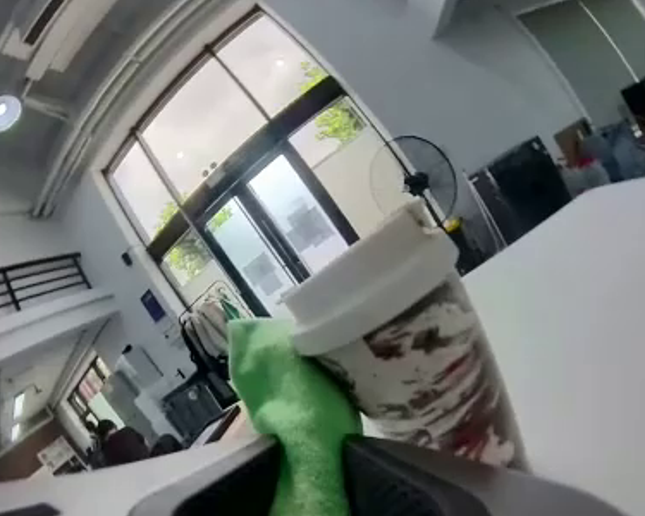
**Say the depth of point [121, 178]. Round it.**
roughly 370 cm

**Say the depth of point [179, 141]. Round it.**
roughly 346 cm

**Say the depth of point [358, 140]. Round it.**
roughly 310 cm

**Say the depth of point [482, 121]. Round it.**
roughly 257 cm

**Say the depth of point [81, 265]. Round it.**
roughly 355 cm

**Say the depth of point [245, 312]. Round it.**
roughly 330 cm

